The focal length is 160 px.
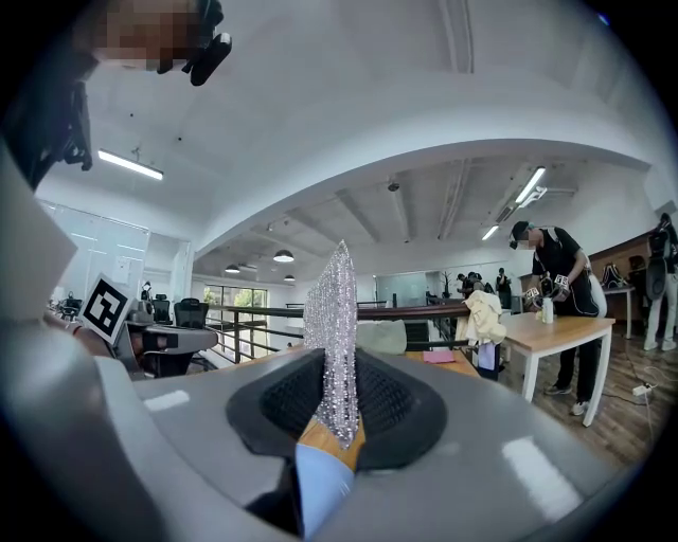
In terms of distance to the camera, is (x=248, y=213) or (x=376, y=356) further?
(x=248, y=213)

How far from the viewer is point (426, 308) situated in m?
0.872

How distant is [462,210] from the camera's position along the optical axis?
3560mm

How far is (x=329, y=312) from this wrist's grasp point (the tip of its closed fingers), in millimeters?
23

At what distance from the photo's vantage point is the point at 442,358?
2.030 feet

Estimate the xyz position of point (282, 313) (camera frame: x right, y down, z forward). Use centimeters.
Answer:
(-51.4, 40.1, 139.1)

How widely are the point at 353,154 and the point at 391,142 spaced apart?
35.3 cm

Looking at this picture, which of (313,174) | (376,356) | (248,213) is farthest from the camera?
(248,213)

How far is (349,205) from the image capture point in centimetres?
390.9

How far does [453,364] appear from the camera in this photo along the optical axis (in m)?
0.535

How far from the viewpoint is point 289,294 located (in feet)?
21.345

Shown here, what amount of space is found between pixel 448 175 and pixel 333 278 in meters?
3.943

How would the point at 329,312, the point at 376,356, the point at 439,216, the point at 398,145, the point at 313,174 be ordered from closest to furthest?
1. the point at 376,356
2. the point at 329,312
3. the point at 398,145
4. the point at 313,174
5. the point at 439,216

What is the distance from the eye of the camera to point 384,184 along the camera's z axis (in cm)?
319.5

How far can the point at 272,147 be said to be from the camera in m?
2.041

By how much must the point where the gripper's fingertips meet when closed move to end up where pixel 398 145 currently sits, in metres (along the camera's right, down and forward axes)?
(0.499, -1.071, 0.960)

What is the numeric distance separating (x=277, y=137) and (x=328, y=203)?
2077 millimetres

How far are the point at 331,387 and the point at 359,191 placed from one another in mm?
3877

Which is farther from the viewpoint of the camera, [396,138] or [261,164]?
[261,164]

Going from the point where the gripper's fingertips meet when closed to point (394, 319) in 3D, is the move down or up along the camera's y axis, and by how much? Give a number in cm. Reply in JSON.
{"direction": "down", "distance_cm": 24.7}

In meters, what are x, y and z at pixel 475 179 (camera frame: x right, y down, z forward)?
(2.900, -1.929, 2.511)

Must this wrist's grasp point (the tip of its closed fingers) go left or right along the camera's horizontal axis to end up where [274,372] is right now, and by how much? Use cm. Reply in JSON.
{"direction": "left", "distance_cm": 2.5}

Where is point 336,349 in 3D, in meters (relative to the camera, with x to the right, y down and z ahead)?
(-0.001, 0.054, 0.102)

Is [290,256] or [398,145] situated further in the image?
[290,256]

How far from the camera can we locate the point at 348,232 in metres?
5.223

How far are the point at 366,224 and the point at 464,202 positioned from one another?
2.785 m

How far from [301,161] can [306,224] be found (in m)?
2.842
